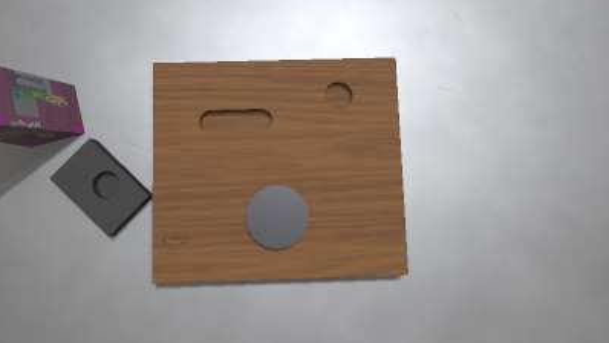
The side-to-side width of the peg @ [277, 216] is 2 in.
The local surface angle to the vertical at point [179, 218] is 90°.
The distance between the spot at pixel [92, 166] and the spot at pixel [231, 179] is 4 in.
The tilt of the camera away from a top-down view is 4°.
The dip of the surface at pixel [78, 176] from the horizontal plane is 0°.
